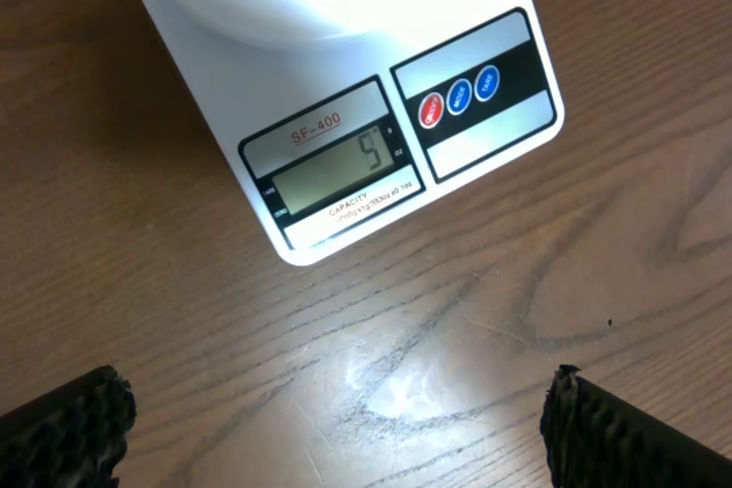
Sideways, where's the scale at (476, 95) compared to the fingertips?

I'd say 60 millimeters to the right.

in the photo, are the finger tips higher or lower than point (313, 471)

In the photo, the finger tips appear higher than point (313, 471).

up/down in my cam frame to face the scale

Up.

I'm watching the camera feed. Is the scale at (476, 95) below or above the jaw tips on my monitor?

In the picture, the scale at (476, 95) is above the jaw tips.

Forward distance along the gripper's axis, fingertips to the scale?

About 137 millimeters along the axis.

